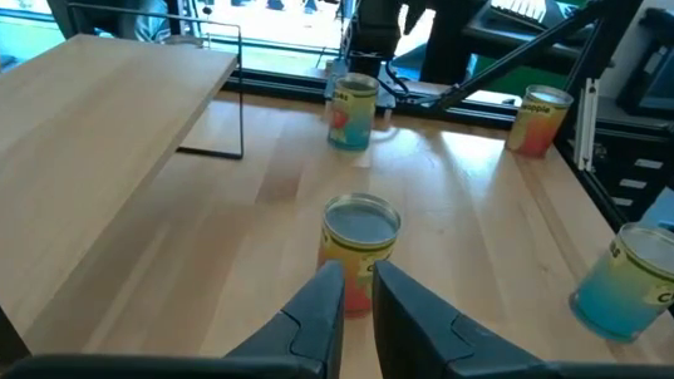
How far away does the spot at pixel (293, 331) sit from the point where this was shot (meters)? About 0.064 meters
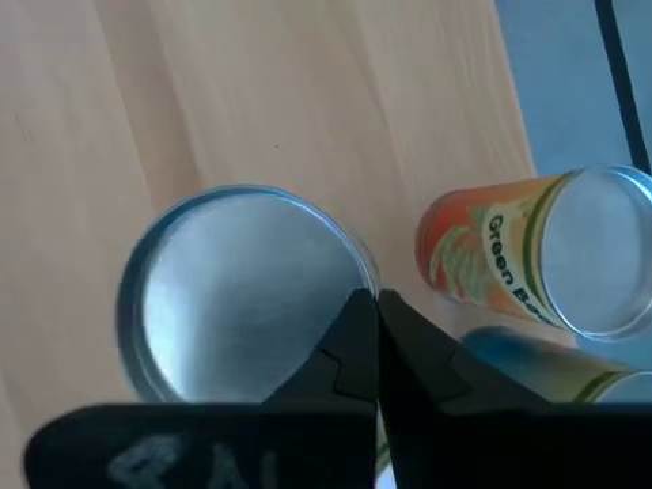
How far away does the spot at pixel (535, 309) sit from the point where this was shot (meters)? About 0.171 meters
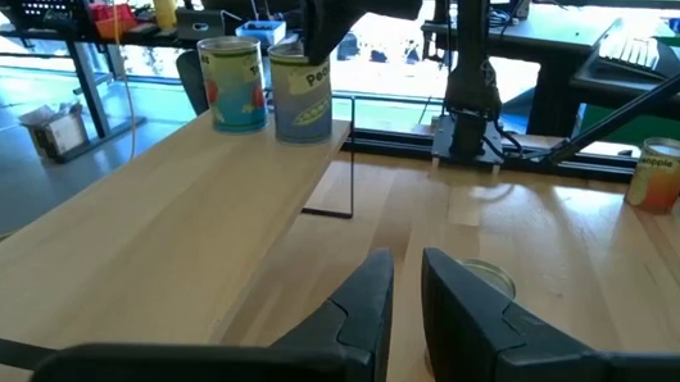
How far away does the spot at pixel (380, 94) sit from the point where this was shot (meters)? About 3.388 meters
